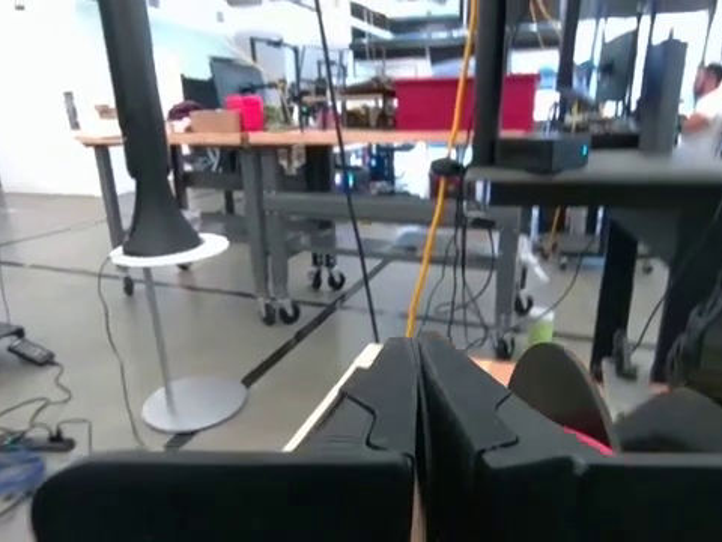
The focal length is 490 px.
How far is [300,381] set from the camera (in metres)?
2.053

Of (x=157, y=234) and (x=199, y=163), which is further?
(x=199, y=163)

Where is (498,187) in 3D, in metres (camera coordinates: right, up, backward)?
(0.228, 0.138, -0.806)

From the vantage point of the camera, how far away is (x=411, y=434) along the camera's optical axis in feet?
0.204

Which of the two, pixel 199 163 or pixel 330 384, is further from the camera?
pixel 199 163

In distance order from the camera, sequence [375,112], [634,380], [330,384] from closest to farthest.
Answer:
1. [634,380]
2. [330,384]
3. [375,112]

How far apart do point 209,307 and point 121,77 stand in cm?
156.2

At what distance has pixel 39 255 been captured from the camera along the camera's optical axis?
3589 mm

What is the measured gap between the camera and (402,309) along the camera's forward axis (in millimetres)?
2708

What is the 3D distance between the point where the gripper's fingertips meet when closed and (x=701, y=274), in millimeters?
785

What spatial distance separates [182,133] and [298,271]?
1.201 metres

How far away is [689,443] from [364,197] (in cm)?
215.7

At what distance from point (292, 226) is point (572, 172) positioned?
6.510ft

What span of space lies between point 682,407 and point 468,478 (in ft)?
0.326

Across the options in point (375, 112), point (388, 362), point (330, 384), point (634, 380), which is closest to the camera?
point (388, 362)

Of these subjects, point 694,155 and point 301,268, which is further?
point 301,268

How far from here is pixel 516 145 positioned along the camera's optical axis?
2.643 feet

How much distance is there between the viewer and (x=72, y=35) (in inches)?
198.48

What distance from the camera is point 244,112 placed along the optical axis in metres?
2.405

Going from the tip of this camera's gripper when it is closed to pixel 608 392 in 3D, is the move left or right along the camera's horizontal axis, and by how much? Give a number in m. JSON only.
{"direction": "right", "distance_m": 0.278}

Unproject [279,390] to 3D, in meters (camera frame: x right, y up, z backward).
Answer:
(-0.335, -0.490, -1.992)

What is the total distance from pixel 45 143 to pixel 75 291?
2975 millimetres

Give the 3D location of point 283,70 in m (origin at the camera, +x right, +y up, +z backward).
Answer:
(-0.755, 1.959, -4.760)

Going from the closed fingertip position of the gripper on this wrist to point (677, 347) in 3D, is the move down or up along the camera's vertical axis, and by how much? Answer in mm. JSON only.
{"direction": "down", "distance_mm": 49}

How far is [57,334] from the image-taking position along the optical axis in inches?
97.93

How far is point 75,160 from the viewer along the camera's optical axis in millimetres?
5288

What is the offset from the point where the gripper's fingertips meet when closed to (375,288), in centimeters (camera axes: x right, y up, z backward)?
(7.9, -8.8, -292.1)
